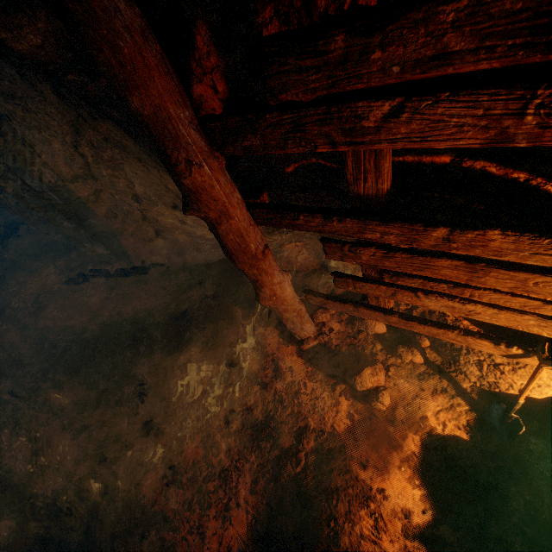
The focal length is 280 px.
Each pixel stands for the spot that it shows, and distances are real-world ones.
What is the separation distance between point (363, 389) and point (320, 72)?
127 inches

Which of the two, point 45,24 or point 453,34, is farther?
point 45,24

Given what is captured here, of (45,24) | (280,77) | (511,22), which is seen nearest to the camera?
(511,22)

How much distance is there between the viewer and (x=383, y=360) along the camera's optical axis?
347cm

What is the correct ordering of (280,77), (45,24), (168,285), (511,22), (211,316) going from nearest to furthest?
(511,22), (280,77), (45,24), (211,316), (168,285)

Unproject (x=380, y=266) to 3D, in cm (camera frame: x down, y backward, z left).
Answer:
(-7, -211, -80)

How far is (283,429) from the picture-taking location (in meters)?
3.49

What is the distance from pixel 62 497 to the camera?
12.5 ft

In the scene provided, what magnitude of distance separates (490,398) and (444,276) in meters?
1.91

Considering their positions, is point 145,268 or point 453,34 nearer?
point 453,34

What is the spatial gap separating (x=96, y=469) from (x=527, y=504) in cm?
501

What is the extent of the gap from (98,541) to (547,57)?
546 centimetres

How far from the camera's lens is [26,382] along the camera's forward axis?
5.47 meters

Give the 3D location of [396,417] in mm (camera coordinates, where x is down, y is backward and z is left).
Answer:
(1579, -3090, -1347)

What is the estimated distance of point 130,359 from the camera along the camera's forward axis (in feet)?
15.8

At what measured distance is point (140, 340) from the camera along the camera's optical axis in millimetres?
5043

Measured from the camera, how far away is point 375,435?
3.06 m

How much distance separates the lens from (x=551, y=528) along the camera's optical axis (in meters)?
2.28

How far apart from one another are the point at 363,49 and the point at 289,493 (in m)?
3.84

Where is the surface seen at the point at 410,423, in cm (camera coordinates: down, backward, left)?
(159, -298, -146)

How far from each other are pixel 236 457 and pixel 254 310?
2.06m

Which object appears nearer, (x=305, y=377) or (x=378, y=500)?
(x=378, y=500)

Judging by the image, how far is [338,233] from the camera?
6.45 feet
